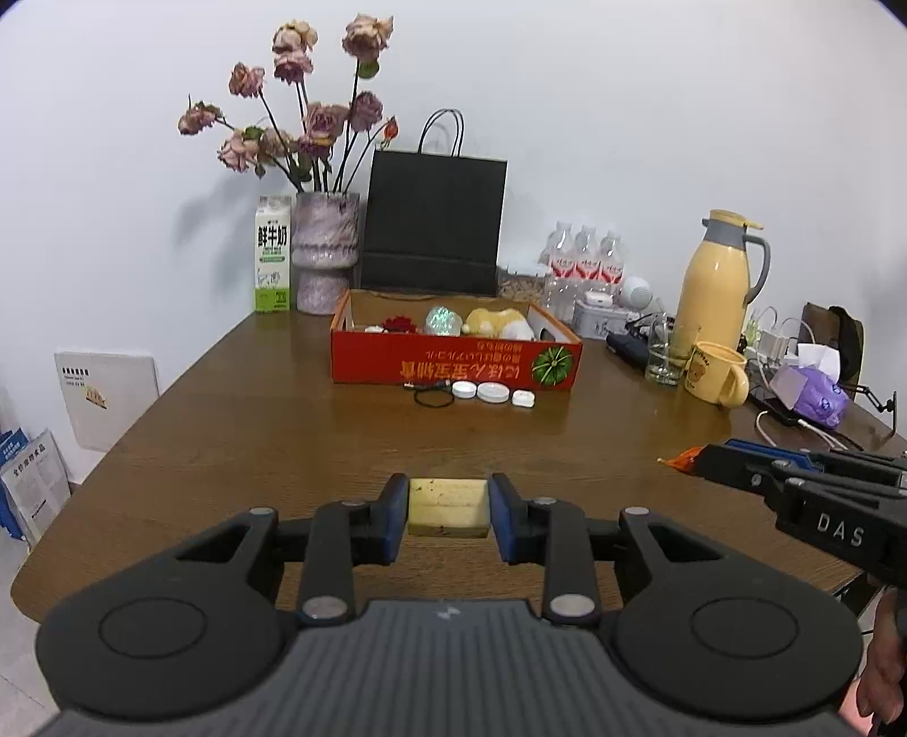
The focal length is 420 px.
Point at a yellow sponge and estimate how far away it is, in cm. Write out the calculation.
Location: (452, 508)
Opposite edges: (448, 535), (450, 479)
Span in pixels = √((450 - 448)² + (535 - 479)²) = 56 px
Physical span ≈ 2.0 cm
Depth = focal length × physical span / span in pixels = 420 × 2.0 / 56 = 15.0 cm
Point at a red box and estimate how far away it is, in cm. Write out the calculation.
Location: (360, 356)
Opposite edges: (330, 335), (582, 345)
Span in pixels = √((582 - 330)² + (345 - 335)²) = 252 px
Physical span ≈ 32.5 cm
Depth = focal length × physical span / span in pixels = 420 × 32.5 / 252 = 54.2 cm
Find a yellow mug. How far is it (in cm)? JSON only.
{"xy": [716, 377], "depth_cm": 57.3}
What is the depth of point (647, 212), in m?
0.86
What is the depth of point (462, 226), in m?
0.76
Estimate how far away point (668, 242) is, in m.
0.89
